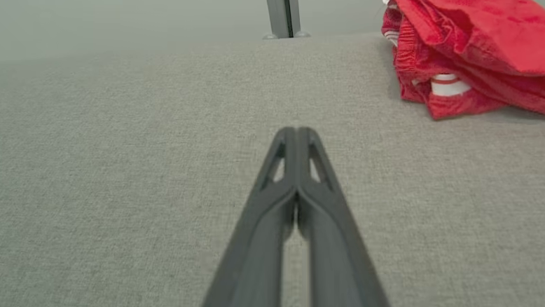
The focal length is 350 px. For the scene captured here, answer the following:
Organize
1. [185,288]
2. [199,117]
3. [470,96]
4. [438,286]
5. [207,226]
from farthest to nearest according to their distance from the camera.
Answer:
[199,117] > [470,96] > [207,226] > [185,288] > [438,286]

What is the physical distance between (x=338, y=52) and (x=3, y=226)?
0.342 meters

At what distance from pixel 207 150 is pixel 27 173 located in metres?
0.150

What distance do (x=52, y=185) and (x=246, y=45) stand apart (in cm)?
27.0

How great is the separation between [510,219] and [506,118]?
0.101 m

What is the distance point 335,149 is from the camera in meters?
0.260

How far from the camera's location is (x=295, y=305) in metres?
0.187

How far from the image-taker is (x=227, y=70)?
15.07 inches

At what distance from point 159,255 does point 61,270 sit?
62 mm

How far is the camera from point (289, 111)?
30.3 cm

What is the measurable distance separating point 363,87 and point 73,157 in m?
0.263

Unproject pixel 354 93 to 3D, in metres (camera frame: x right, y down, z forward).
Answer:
(0.076, -0.057, 0.312)

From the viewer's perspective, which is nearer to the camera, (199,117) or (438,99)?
(438,99)

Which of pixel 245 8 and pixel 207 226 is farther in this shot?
pixel 245 8

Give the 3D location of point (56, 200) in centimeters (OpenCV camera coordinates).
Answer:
(-16.0, 3.4, 26.7)

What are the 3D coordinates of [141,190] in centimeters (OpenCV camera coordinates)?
(-9.6, 2.6, 26.1)

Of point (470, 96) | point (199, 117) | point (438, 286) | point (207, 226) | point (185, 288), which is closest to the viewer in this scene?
point (438, 286)

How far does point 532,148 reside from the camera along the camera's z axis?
0.775ft

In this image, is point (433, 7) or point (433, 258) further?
point (433, 7)

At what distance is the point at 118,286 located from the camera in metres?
0.214

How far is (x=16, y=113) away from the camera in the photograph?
1.231ft

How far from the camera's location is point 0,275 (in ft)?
0.762

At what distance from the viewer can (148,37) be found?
77.8cm
